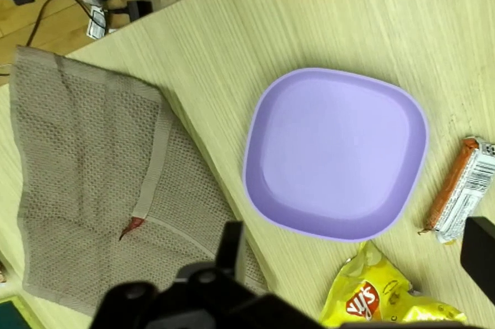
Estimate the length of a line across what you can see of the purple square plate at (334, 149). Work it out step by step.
Physical size: about 18.6 cm
Opposite edges: (248, 135), (419, 175)
Size in the image = sqrt((419 - 248)^2 + (175 - 135)^2) = 176 px
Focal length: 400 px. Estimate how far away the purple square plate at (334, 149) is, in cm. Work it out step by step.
Depth = focal length * physical size / size in the image = 400 * 18.6 / 176 = 42.3 cm
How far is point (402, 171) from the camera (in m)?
0.45
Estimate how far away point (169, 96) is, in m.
0.45
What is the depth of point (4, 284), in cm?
57.8
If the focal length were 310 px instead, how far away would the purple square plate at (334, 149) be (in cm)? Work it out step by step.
Depth = focal length * physical size / size in the image = 310 * 18.6 / 176 = 32.8 cm
